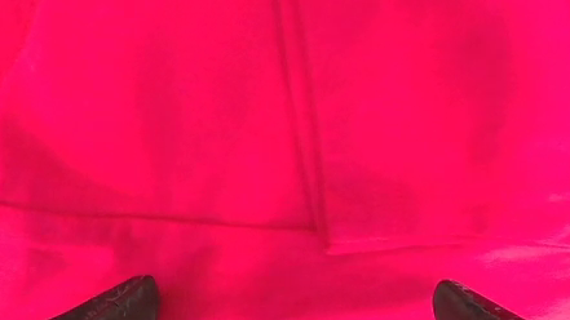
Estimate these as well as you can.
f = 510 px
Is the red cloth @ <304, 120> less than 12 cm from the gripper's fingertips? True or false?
true
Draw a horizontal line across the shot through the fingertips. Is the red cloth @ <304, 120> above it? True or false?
true
